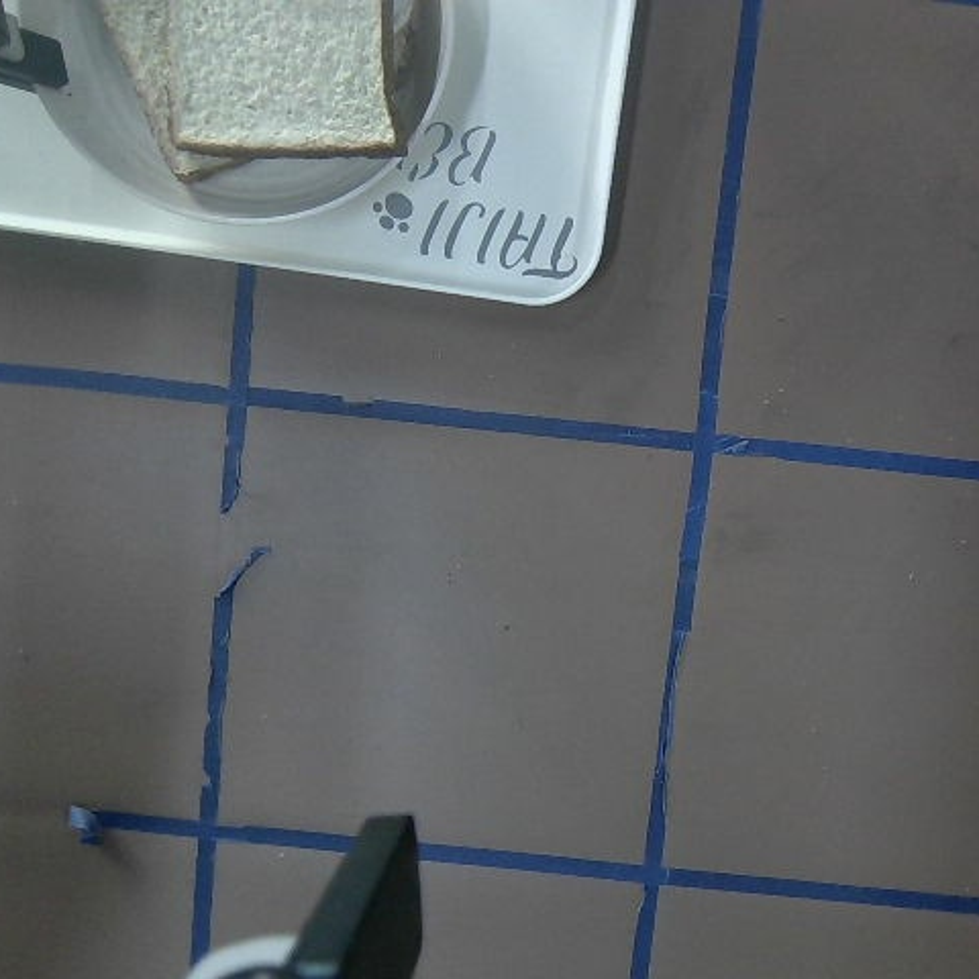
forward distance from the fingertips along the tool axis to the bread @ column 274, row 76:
11.0 inches.
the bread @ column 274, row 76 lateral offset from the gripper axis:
Left 6.8 inches.
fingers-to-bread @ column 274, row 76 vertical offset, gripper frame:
Up 8.4 inches.
